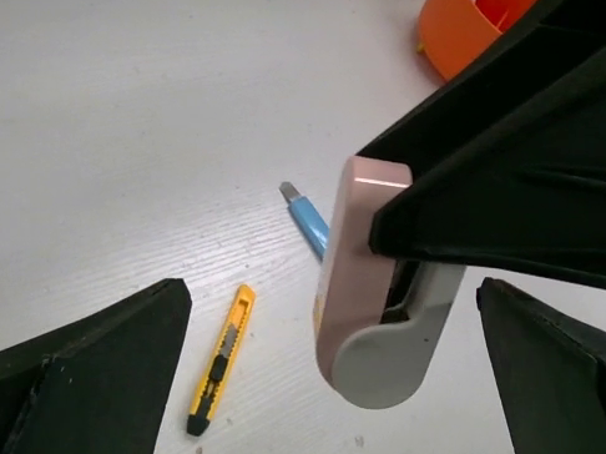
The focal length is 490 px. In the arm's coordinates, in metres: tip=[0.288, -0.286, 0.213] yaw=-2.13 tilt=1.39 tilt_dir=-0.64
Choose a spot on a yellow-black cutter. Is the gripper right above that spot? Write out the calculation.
Yellow-black cutter: at (222, 359)
Where the gripper would land: (333, 288)
Offset right in the image ≈ -0.001 m
Offset up in the image ≈ 0.020 m, ignoring height (the point only appears below the landing spot because of the viewpoint)
Image right, in the arm's axes = (cos(yaw), sin(yaw)) = (cos(-2.13), sin(-2.13)) = (-0.531, -0.848)
Image up, in the arm's axes = (-sin(yaw), cos(yaw)) = (0.848, -0.531)
Move = offset right × image right + offset up × image up = -0.001 × (-0.531, -0.848) + 0.020 × (0.848, -0.531) = (0.017, -0.010) m
Target = tip + move = (0.288, -0.286) + (0.017, -0.010) = (0.305, -0.296) m
Distance to move = √(0.017² + (-0.010)²) = 0.01972 m
Lined up (within 0.02 m)? 0.01972 < 0.02, so yes
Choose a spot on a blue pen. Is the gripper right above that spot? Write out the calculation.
Blue pen: at (309, 225)
Where the gripper would land: (333, 288)
Offset right in the image ≈ 0.054 m, ignoring height (the point only appears left of the landing spot because of the viewpoint)
Offset up in the image ≈ 0.129 m
Image right, in the arm's axes = (cos(yaw), sin(yaw)) = (cos(-2.13), sin(-2.13)) = (-0.531, -0.848)
Image up, in the arm's axes = (-sin(yaw), cos(yaw)) = (0.848, -0.531)
Move = offset right × image right + offset up × image up = 0.054 × (-0.531, -0.848) + 0.129 × (0.848, -0.531) = (0.081, -0.114) m
Target = tip + move = (0.288, -0.286) + (0.081, -0.114) = (0.369, -0.400) m
Distance to move = √(0.081² + (-0.114)²) = 0.140 m
Lined up (within 0.02 m)? 0.140 ≥ 0.02, so no
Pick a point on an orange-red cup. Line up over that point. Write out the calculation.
Orange-red cup: at (449, 23)
Where the gripper would land: (333, 288)
Offset right in the image ≈ 0.165 m
Offset up in the image ≈ 0.344 m
Image right, in the arm's axes = (cos(yaw), sin(yaw)) = (cos(-2.13), sin(-2.13)) = (-0.531, -0.848)
Image up, in the arm's axes = (-sin(yaw), cos(yaw)) = (0.848, -0.531)
Move = offset right × image right + offset up × image up = 0.165 × (-0.531, -0.848) + 0.344 × (0.848, -0.531) = (0.204, -0.323) m
Target = tip + move = (0.288, -0.286) + (0.204, -0.323) = (0.492, -0.609) m
Distance to move = √(0.204² + (-0.323)²) = 0.382 m
Lined up before moving (within 0.02 m)? 0.382 ≥ 0.02, so no
